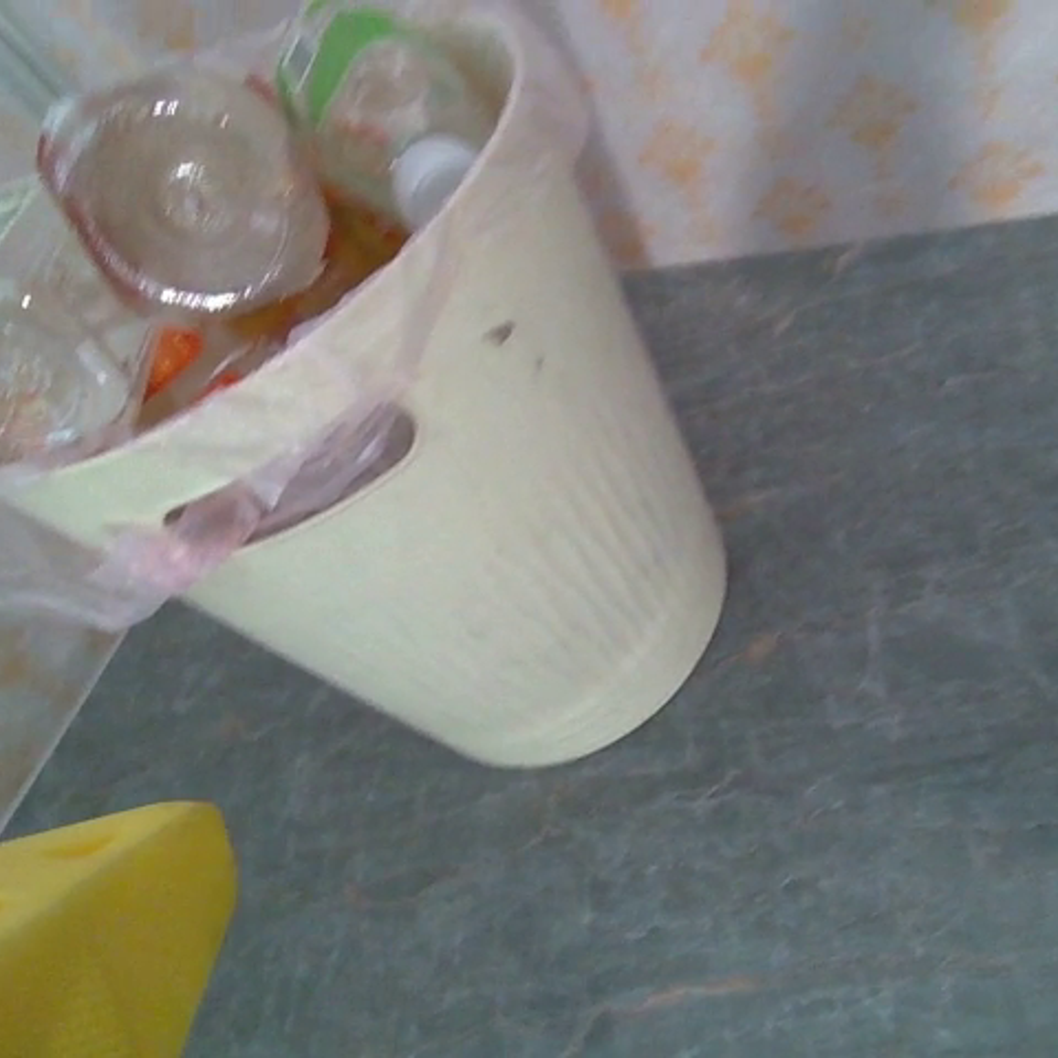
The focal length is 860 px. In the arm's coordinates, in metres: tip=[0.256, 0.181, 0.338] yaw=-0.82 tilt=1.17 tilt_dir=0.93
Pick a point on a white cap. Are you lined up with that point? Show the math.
White cap: pixel (430, 170)
Spot straight below the gripper: below the image
Error right in the image ≈ -0.084 m
Error up in the image ≈ 0.226 m
Image right, in the arm's axes = (cos(yaw), sin(yaw)) = (cos(-0.82), sin(-0.82)) = (0.682, -0.731)
Image up, in the arm's axes = (-sin(yaw), cos(yaw)) = (0.731, 0.682)
Move = error right * image right + error up * image up = -0.084 * (0.682, -0.731) + 0.226 * (0.731, 0.682) = (0.108, 0.216) m
Target = tip + move = (0.256, 0.181) + (0.108, 0.216) = (0.364, 0.397) m
Length of the move = sqrt(0.108^2 + 0.216^2) = 0.241 m
Lined up (within 0.02 m)? 0.241 >= 0.02, so no
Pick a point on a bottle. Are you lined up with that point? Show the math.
Bottle: pixel (386, 104)
Spot straight below the gripper: below the image
Error right in the image ≈ -0.100 m
Error up in the image ≈ 0.258 m
Image right, in the arm's axes = (cos(yaw), sin(yaw)) = (cos(-0.82), sin(-0.82)) = (0.682, -0.731)
Image up, in the arm's axes = (-sin(yaw), cos(yaw)) = (0.731, 0.682)
Move = error right * image right + error up * image up = -0.100 * (0.682, -0.731) + 0.258 * (0.731, 0.682) = (0.120, 0.249) m
Target = tip + move = (0.256, 0.181) + (0.120, 0.249) = (0.376, 0.430) m
Length of the move = sqrt(0.120^2 + 0.249^2) = 0.276 m
Lined up (within 0.02 m)? 0.276 >= 0.02, so no
